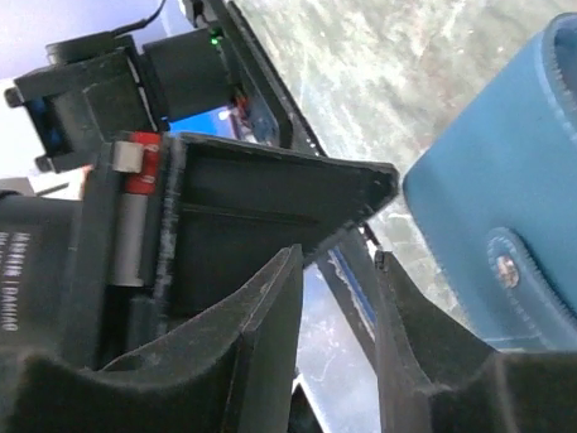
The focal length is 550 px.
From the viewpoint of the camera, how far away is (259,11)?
1.162 feet

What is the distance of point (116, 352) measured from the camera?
0.175 meters

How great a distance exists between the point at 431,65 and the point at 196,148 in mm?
88

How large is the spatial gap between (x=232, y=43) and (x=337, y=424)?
0.451m

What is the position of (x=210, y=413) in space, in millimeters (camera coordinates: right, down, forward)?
(-9, 22, 64)

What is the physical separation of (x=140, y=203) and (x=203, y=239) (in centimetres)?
2.5

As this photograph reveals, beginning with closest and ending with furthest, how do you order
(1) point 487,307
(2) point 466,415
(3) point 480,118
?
(2) point 466,415
(3) point 480,118
(1) point 487,307

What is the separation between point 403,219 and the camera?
10.37 inches

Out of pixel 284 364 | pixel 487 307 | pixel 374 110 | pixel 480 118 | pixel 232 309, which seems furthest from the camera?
pixel 374 110

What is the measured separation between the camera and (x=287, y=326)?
4.91 inches

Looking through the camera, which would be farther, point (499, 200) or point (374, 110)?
point (374, 110)

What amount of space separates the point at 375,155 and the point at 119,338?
0.483 ft

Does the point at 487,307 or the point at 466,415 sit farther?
the point at 487,307

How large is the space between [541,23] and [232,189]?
0.366 ft

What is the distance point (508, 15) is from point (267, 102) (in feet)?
0.818

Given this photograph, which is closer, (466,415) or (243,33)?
(466,415)

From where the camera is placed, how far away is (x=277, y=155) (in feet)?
0.628

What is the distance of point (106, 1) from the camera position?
0.695 m

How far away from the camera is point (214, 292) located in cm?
19.1

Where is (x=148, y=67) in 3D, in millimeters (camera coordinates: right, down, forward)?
(-100, -108, 405)

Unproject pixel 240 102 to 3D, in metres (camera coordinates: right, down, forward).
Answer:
(-0.037, -0.090, 0.436)

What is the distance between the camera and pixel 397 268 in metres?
0.122

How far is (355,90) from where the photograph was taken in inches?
10.24
